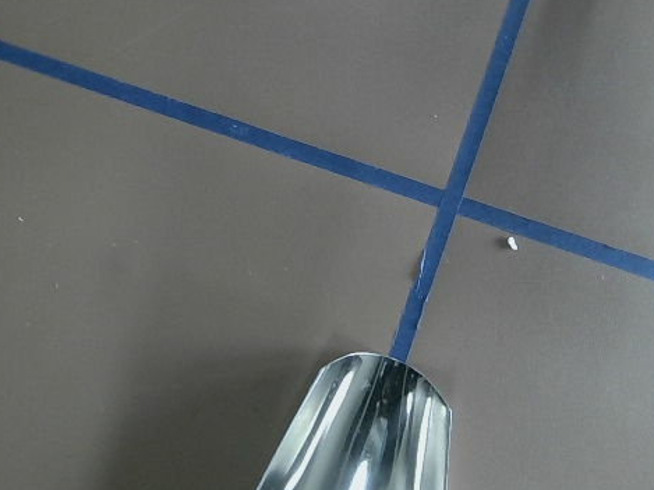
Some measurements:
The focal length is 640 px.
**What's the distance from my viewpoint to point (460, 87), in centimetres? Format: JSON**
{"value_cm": 34.7}

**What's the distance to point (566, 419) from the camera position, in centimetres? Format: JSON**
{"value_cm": 33.4}

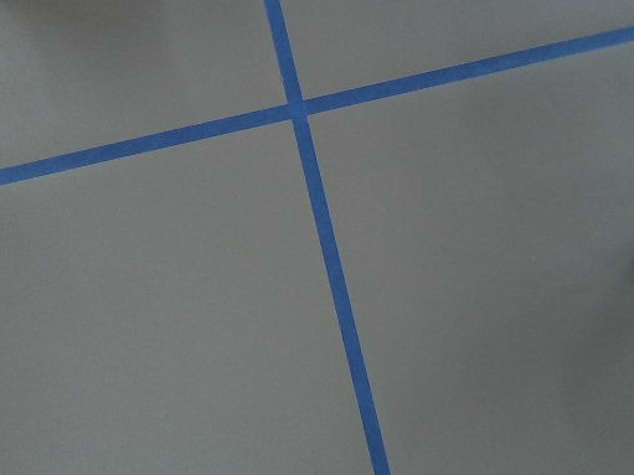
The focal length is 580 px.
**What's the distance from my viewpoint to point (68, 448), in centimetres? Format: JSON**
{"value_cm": 36.7}

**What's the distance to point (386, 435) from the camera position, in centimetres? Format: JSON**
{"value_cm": 36.4}

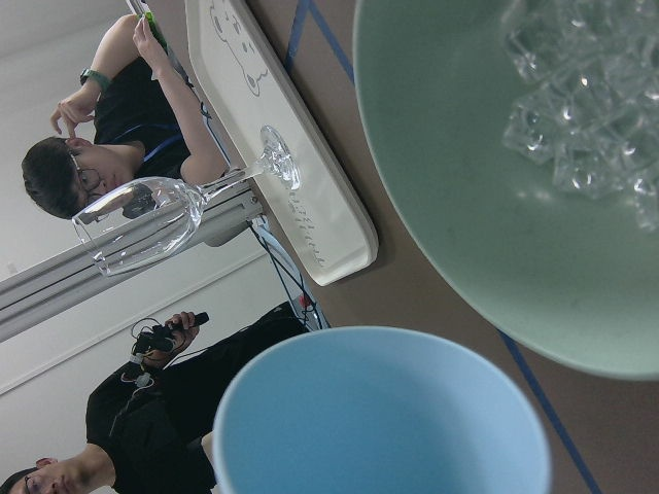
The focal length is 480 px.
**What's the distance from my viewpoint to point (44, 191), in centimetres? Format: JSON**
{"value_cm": 116.9}

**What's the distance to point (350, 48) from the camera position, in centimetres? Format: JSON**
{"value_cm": 27.5}

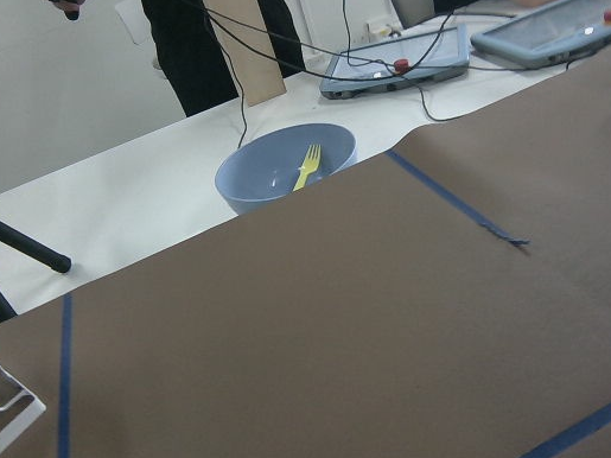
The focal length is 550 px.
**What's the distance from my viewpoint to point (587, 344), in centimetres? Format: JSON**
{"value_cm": 36.4}

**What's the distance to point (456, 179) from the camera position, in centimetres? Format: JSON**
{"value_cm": 55.4}

